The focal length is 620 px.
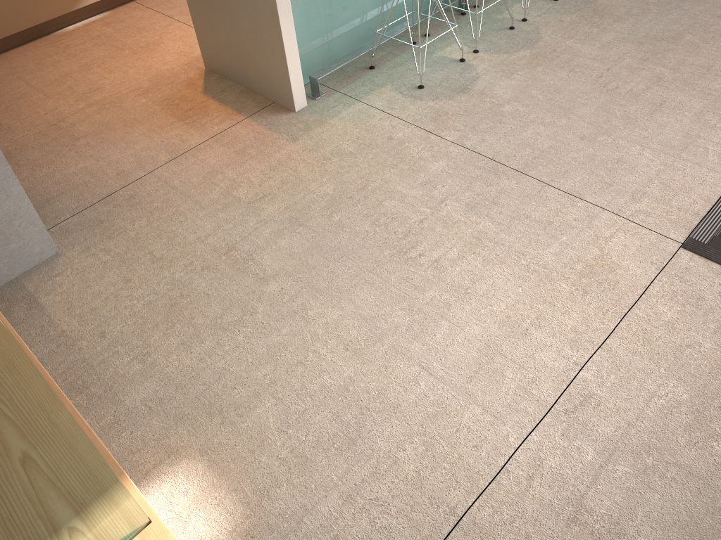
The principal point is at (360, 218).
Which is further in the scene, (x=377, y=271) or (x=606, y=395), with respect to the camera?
(x=377, y=271)

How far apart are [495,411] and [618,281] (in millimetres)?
691

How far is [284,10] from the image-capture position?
2.82 m

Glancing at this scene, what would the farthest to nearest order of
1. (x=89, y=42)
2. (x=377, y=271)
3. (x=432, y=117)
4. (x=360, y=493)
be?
1. (x=89, y=42)
2. (x=432, y=117)
3. (x=377, y=271)
4. (x=360, y=493)

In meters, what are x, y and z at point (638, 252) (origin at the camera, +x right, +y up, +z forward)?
(1.01, -0.13, 2.25)

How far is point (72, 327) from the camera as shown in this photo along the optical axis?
2.21 m

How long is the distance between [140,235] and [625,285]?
1864 millimetres

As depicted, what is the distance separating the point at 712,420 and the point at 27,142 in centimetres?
317

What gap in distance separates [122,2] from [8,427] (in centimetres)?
398

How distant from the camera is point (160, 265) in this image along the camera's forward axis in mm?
2409

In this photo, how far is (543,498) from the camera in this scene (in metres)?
1.63

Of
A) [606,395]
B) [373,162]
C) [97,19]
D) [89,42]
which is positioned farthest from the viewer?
[97,19]

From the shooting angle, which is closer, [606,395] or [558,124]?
[606,395]

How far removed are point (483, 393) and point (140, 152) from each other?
200cm

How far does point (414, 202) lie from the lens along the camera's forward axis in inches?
101

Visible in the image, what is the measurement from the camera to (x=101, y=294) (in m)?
2.32

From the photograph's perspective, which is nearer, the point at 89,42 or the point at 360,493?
the point at 360,493

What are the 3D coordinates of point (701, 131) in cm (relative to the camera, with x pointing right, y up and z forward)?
(151, 38, 275)

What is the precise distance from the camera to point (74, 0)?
4.12 metres

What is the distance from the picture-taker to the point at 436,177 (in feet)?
8.75

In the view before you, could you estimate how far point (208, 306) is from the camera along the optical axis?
2.23 m

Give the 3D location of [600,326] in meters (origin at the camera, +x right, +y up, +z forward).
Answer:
(0.78, -0.35, 2.03)

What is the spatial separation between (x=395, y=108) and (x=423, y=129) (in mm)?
238
